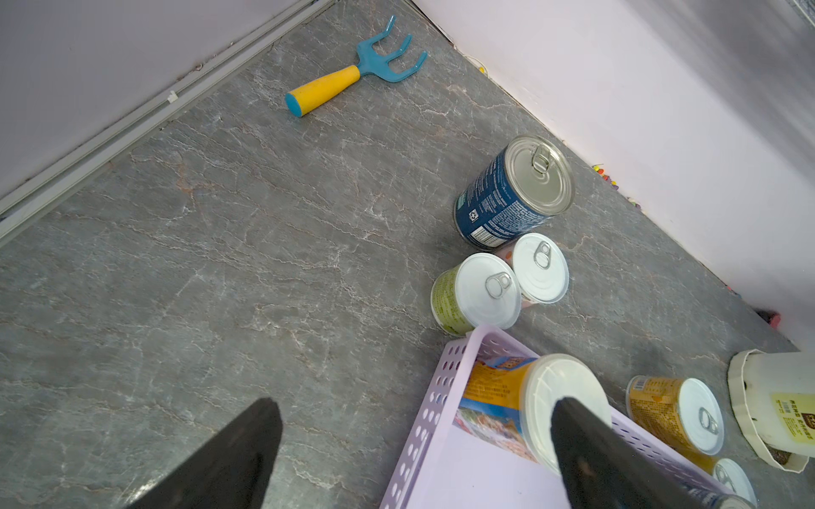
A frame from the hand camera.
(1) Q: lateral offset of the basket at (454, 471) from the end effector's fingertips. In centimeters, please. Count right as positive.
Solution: 4.3
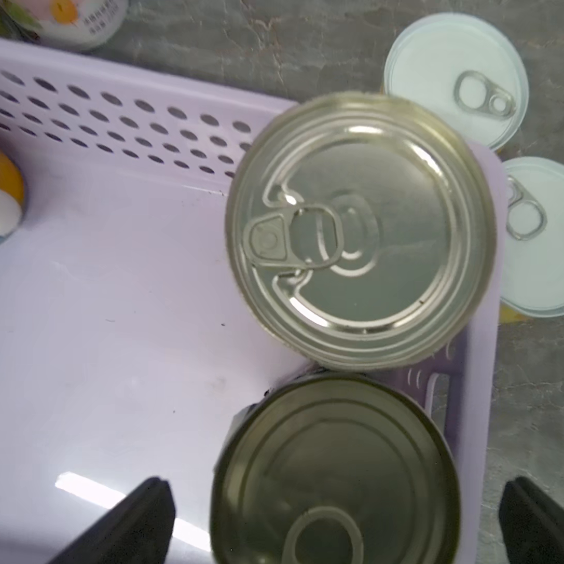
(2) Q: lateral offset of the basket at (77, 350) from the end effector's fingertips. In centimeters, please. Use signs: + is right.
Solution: -15.0
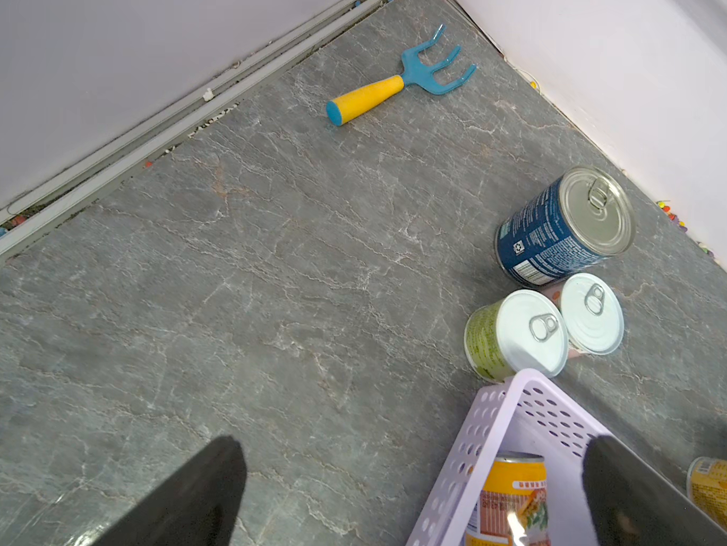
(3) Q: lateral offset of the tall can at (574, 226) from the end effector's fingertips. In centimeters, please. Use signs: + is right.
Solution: 14.6
